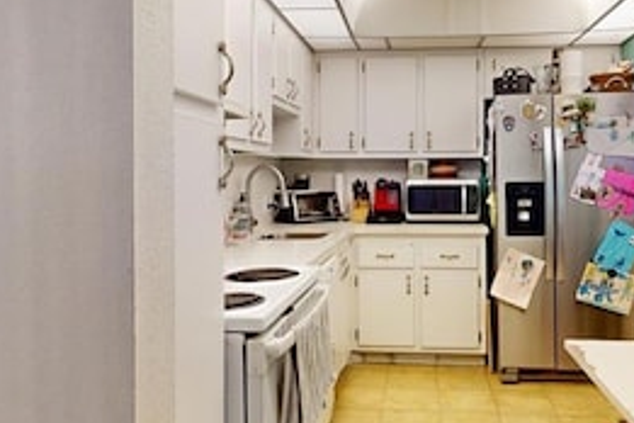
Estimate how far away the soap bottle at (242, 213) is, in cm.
336.1
